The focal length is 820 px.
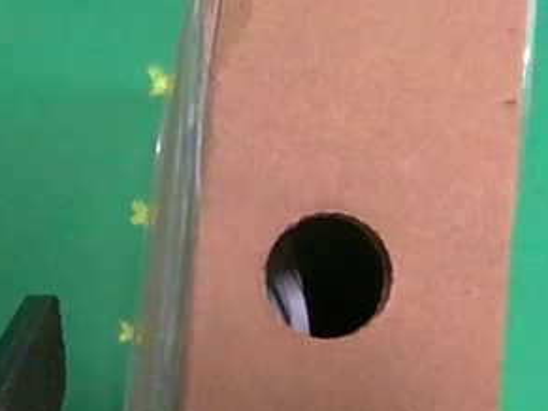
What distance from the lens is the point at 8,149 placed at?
357mm

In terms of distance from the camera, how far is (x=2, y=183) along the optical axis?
1.165ft

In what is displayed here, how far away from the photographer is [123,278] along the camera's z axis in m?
0.358

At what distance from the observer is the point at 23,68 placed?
361 mm

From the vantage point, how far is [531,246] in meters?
0.388

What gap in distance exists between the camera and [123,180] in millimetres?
362

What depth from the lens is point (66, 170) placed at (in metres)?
0.359

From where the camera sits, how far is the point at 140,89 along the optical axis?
0.367 meters

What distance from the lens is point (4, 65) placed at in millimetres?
360
